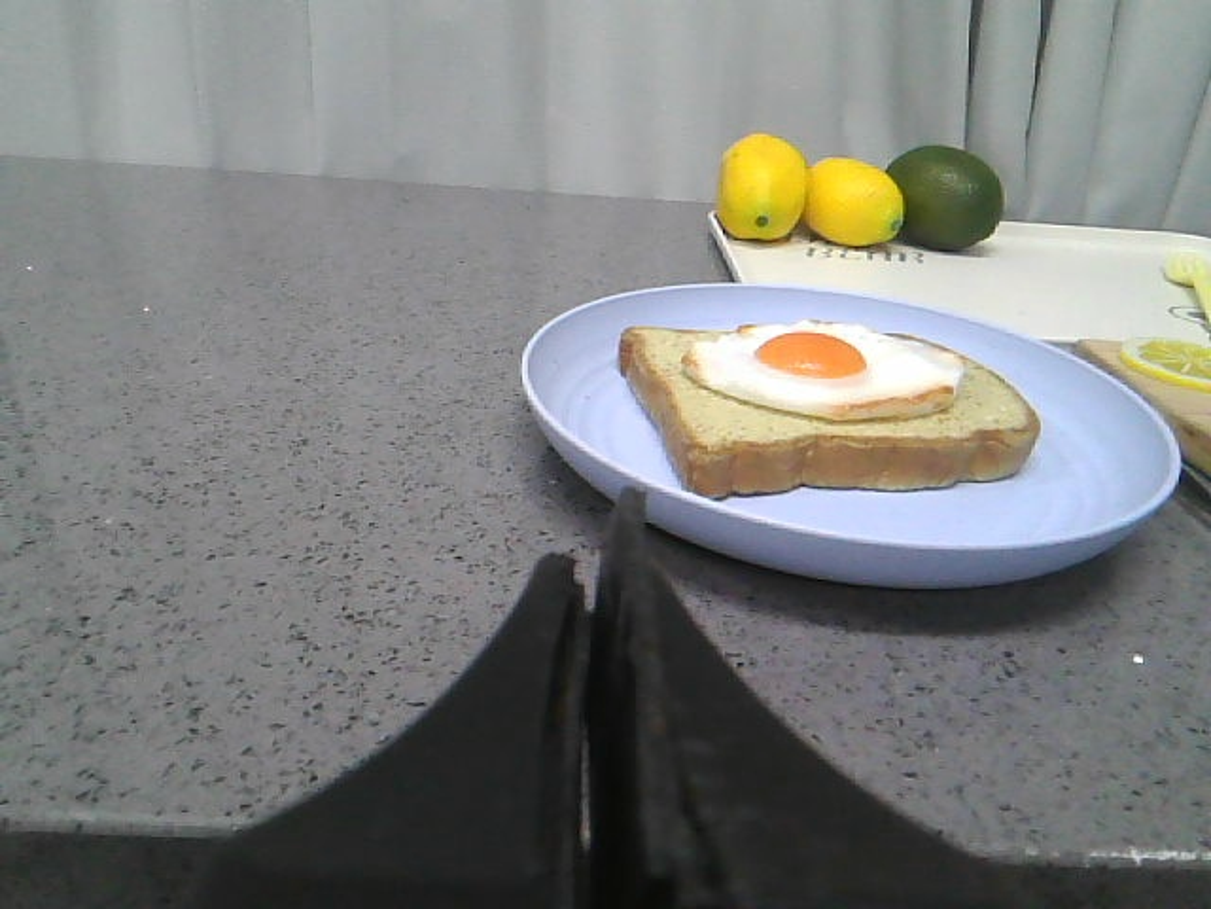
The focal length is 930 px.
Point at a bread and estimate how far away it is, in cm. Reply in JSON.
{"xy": [729, 445], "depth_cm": 30.0}
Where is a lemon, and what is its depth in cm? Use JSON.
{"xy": [856, 203], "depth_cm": 61.8}
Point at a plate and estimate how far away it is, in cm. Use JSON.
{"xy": [1104, 464], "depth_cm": 32.8}
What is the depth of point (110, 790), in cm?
19.2
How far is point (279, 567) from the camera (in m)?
0.266
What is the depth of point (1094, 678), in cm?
24.4
